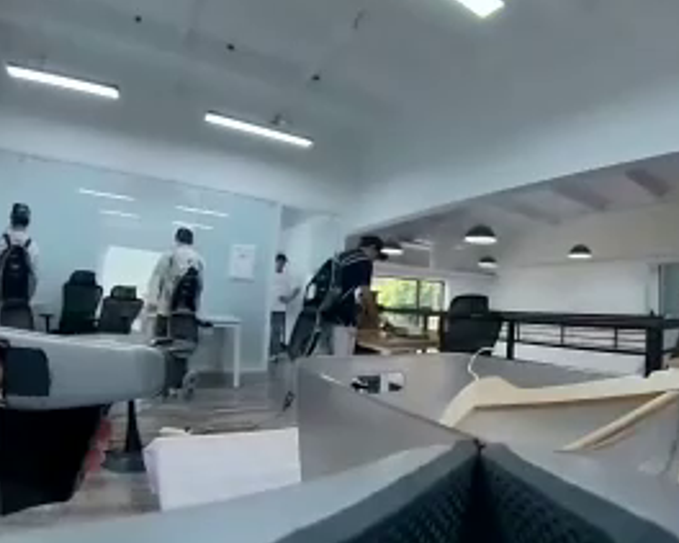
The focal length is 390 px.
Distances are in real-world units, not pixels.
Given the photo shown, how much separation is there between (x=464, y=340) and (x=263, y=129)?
3530 mm

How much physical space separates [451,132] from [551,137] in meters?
1.53

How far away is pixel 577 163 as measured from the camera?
2.88 meters

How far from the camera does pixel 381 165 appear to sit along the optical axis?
5909 millimetres

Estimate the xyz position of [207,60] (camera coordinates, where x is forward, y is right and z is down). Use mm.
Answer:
(4901, -1859, -2679)

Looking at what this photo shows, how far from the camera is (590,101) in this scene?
2.74 m

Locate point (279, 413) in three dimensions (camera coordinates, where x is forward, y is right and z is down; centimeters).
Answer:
(405.3, -65.8, 143.5)

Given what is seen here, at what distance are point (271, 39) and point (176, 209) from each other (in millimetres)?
2727

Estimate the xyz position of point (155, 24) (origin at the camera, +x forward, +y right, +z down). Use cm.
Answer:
(442.2, -243.7, -291.9)

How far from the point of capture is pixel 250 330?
243.43 inches

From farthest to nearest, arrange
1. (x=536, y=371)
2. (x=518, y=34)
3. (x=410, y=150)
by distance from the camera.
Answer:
1. (x=410, y=150)
2. (x=518, y=34)
3. (x=536, y=371)

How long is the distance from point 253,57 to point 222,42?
47.2 cm

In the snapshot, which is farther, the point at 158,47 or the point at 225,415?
the point at 158,47

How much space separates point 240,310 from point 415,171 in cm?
331.6

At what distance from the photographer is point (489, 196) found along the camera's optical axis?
3923 mm

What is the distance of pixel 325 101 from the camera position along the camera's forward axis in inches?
224.03

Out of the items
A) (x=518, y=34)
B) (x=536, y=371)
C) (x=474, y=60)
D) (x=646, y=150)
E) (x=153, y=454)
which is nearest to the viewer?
(x=536, y=371)

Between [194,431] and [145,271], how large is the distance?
9.968ft

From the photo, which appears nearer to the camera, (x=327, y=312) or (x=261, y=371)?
(x=327, y=312)

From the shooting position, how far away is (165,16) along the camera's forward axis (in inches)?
167.12

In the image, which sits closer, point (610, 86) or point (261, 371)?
point (610, 86)

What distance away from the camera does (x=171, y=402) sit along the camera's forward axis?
4.16 meters

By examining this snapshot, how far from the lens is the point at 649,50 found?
219.2cm
